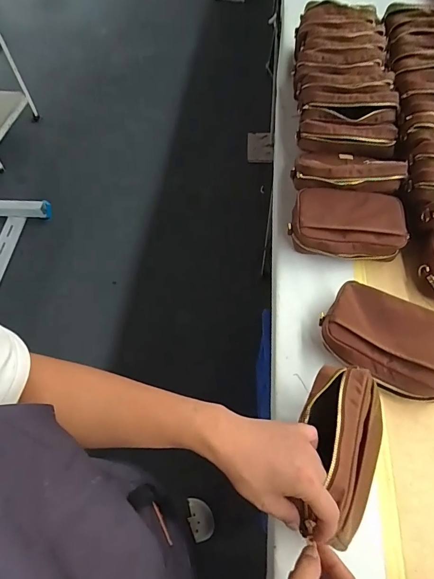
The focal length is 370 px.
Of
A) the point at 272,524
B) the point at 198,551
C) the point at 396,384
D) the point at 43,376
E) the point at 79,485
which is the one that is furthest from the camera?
the point at 198,551

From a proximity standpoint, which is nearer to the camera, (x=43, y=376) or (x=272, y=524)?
(x=43, y=376)

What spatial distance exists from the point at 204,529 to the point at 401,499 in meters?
0.799

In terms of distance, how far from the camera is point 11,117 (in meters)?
1.879

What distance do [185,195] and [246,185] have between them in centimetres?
33.8

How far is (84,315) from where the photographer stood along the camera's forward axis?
186.4cm

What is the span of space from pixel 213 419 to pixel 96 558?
146mm

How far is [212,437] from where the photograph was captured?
34.4 cm

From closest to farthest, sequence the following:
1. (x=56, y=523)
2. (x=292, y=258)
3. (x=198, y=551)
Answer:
(x=56, y=523) < (x=292, y=258) < (x=198, y=551)

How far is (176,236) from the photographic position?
5.736 feet

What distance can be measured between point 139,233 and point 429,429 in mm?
1457

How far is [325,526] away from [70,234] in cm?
164.4

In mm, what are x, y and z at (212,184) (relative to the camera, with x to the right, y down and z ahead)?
(-19, -509, 1804)

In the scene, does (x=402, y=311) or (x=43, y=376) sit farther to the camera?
(x=402, y=311)

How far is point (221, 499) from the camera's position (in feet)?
3.675

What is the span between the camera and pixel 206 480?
112.8cm

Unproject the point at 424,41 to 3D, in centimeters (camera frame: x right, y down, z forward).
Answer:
(43.8, -52.2, 78.7)

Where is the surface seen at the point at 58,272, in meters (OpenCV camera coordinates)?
(-0.746, -0.081, 1.753)

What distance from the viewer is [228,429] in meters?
0.357

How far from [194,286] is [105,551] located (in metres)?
1.625

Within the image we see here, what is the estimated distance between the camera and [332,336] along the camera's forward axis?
0.538 meters

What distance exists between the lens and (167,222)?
67.11 inches
